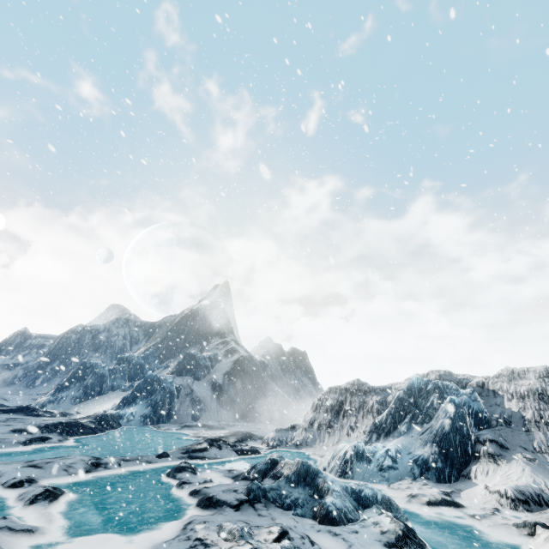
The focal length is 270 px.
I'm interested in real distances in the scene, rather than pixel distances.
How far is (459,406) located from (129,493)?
16545mm

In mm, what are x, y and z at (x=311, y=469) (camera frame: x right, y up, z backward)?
(1247, -6521, -9172)

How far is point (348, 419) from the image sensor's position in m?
21.3

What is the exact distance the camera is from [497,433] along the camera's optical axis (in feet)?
46.0

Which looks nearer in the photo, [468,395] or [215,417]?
[468,395]

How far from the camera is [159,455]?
551 inches

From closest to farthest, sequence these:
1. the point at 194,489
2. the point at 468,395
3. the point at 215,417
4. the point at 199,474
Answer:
1. the point at 194,489
2. the point at 199,474
3. the point at 468,395
4. the point at 215,417

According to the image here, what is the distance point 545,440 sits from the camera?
12875 mm

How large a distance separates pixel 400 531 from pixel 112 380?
4913 centimetres

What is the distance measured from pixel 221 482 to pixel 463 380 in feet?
60.2

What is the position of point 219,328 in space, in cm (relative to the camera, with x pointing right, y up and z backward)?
(-1241, -1202, -6156)

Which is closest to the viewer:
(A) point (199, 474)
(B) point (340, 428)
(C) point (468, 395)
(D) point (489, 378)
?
(A) point (199, 474)

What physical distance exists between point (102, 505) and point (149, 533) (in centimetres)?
321

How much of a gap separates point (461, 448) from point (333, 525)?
1005 cm

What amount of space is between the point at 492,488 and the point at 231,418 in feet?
107

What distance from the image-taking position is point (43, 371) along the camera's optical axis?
7238 cm

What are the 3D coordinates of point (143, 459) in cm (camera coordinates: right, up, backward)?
(-634, -896, -1330)

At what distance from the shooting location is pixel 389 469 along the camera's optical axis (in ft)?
41.5

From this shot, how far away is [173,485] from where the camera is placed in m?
10.4

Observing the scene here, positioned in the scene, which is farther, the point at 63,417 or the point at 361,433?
the point at 63,417

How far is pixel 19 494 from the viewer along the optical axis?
8180 millimetres

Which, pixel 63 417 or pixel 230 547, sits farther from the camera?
pixel 63 417

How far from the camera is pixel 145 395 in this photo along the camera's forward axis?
3503cm
